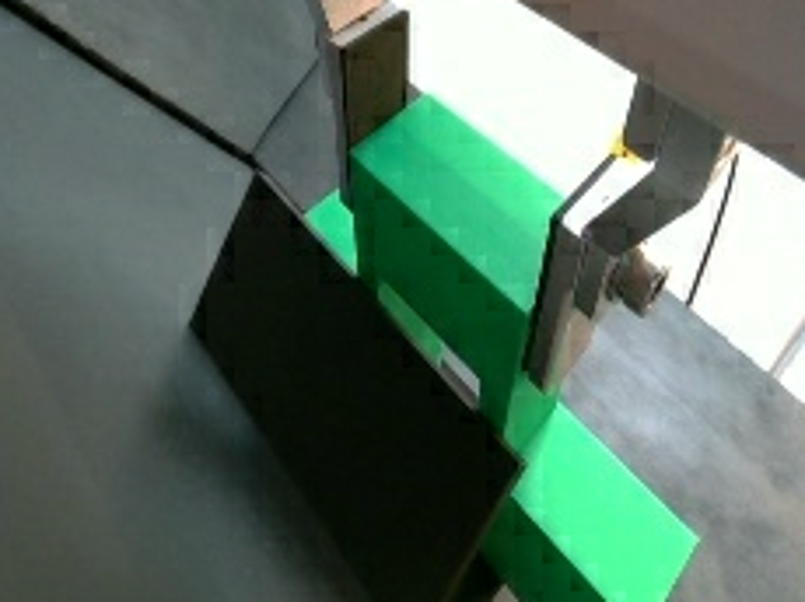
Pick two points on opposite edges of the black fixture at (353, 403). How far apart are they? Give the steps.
Physical span ≈ 5.3 cm
Opposite edges: (278, 453), (422, 359)
Span in the image = √((422 − 278)² + (453 − 359)²) = 172 px
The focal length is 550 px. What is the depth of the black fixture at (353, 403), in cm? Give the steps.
Depth = focal length × physical span / span in the image = 550 × 5.3 / 172 = 16.9 cm
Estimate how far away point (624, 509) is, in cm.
16.2
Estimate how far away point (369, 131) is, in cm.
15.2
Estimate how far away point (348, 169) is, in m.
0.152
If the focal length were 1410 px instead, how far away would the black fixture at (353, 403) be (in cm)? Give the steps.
Depth = focal length × physical span / span in the image = 1410 × 5.3 / 172 = 43.4 cm
